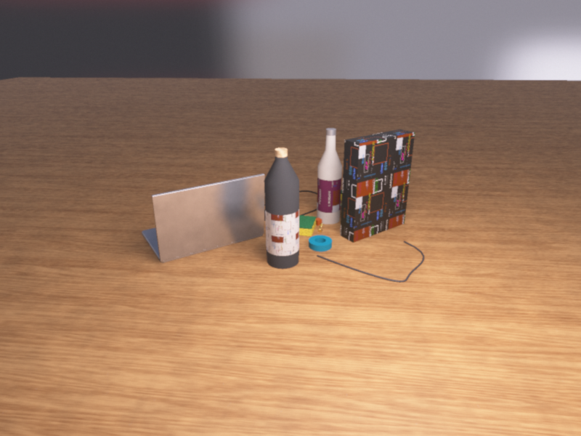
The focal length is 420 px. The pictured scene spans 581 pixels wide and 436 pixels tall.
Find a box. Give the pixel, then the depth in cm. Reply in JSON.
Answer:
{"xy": [375, 183], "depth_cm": 120.2}

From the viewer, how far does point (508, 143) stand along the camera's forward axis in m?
2.293

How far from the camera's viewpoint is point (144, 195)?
5.265 feet

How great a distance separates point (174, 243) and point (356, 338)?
0.553 meters

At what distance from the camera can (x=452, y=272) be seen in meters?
1.079

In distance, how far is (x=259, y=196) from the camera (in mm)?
1203

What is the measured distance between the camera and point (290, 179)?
1.010 m

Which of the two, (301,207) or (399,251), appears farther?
(301,207)

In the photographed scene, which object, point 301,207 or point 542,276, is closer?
point 542,276

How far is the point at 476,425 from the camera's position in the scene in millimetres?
660

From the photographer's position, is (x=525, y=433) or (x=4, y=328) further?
(x=4, y=328)

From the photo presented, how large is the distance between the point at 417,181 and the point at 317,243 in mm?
738

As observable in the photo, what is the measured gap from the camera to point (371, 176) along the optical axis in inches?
46.46

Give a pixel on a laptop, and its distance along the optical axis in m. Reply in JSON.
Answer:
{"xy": [206, 217], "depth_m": 1.139}

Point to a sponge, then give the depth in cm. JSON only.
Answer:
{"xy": [306, 225], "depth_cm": 127.0}

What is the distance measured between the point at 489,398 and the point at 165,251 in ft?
2.682

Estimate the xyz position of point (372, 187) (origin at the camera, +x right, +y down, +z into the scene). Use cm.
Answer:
(23.5, -8.9, 119.7)

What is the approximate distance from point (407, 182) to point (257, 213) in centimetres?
47.5

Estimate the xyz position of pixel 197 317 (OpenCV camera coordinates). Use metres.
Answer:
(-0.206, 0.218, 0.916)

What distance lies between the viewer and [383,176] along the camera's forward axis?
3.968ft
